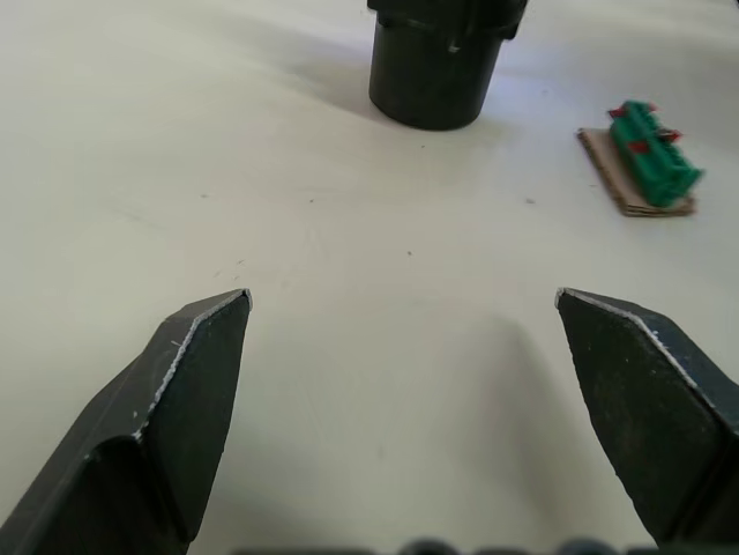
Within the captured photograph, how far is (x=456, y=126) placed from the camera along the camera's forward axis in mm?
179

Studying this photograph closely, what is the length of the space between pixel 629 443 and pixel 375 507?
0.157 feet

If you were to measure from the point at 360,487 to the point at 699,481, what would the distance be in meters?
0.06

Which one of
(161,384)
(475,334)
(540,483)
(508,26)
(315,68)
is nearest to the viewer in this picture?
(161,384)

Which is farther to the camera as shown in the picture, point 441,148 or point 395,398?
point 441,148

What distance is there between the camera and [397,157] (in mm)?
167

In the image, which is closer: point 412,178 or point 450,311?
point 450,311

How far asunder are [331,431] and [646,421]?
6.0 cm

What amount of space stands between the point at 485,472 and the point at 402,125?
0.438 ft

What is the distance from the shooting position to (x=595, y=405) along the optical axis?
84mm

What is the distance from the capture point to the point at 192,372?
6.9 cm

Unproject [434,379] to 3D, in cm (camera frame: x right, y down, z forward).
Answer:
(1.6, 2.5, 10.9)

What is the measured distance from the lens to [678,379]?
0.06 m

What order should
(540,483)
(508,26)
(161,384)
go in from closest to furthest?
(161,384), (540,483), (508,26)

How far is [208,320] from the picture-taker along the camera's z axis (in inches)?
3.03

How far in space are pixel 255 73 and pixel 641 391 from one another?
18.6 centimetres

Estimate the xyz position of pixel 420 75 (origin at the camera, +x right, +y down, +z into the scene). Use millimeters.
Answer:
(19, -70, 161)

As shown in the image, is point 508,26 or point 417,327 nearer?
point 417,327

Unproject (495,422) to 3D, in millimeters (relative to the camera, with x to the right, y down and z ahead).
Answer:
(29, 33, 102)

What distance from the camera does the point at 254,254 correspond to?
13.0cm

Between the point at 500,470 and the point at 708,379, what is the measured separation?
0.05 m

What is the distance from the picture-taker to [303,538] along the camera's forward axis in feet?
0.27

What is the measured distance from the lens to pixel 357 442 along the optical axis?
0.10 m
